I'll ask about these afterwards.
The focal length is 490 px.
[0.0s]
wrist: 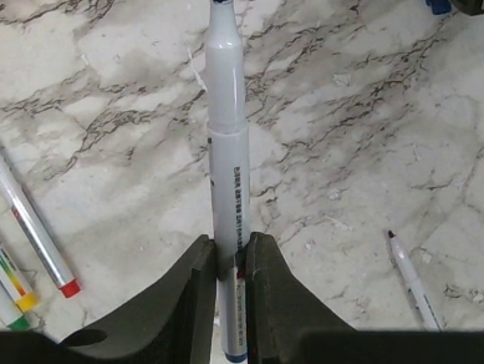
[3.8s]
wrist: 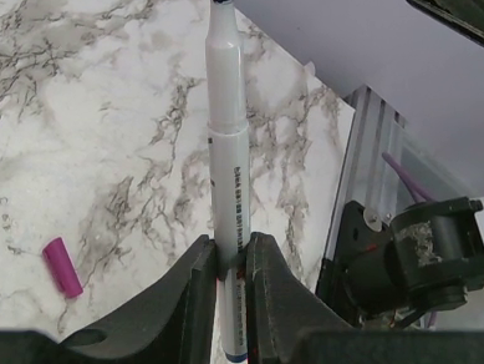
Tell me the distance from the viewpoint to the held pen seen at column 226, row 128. 5 inches
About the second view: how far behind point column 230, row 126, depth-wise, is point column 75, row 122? 11 inches
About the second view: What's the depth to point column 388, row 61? 25 inches
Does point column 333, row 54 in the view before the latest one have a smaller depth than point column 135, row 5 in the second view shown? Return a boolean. True
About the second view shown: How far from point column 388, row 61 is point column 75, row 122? 17 inches
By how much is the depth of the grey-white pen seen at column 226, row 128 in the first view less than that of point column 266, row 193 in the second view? 15 inches
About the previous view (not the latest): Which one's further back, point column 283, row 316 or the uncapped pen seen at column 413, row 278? The uncapped pen seen at column 413, row 278
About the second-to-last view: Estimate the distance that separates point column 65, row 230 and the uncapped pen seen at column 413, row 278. 8 inches
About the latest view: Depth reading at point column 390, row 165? 25 inches
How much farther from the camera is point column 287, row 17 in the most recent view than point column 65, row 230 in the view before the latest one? 14 inches
